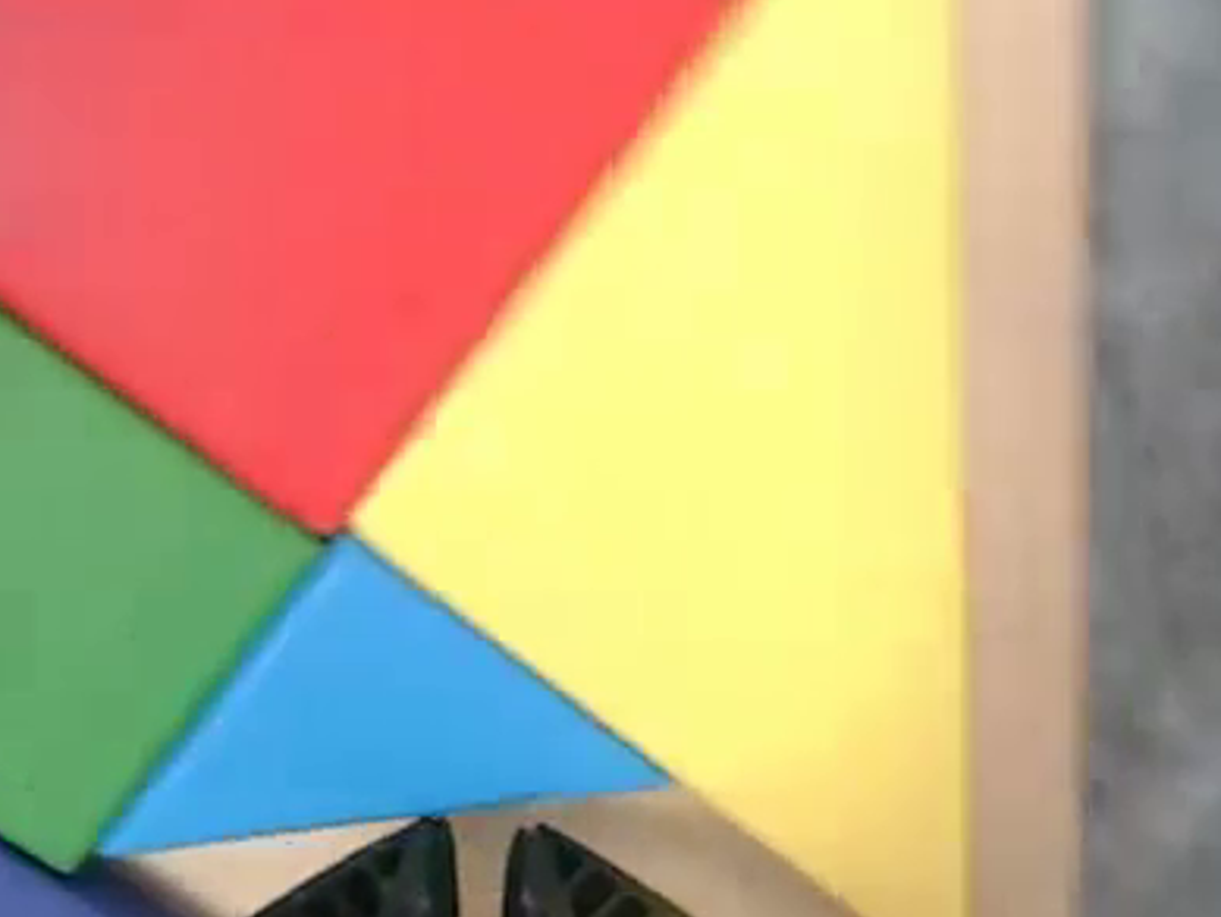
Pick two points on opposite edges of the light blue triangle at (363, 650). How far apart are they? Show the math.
Physical size ≈ 2.5 cm
Endpoints: (350, 540), (384, 818)
Size in pixels = sqrt((384 - 350)^2 + (818 - 540)^2) = 280 px
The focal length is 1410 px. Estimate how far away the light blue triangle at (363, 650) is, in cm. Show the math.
Distance = focal length * physical size / size in pixels = 1410 * 2.5 / 280 = 12.6 cm
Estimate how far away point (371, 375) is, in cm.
11.0
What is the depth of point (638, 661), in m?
0.123
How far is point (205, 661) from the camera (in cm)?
11.6
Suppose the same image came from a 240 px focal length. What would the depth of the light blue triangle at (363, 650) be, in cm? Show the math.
Distance = focal length * physical size / size in pixels = 240 * 2.5 / 280 = 2.1 cm
